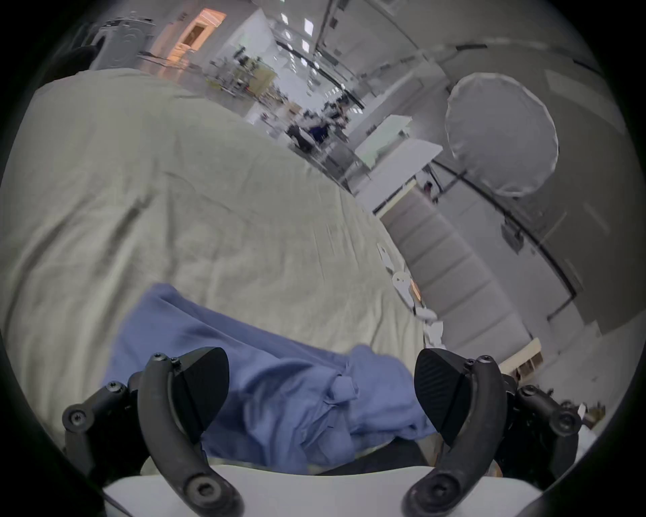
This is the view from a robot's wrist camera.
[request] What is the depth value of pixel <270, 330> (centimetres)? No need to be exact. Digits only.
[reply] 22
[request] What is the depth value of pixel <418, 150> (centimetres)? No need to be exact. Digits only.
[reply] 265
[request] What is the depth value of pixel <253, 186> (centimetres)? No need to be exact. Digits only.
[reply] 39
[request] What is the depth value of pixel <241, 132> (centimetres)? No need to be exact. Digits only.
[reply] 56
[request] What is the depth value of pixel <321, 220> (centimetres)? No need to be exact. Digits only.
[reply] 55
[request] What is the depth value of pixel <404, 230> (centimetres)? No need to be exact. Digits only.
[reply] 105
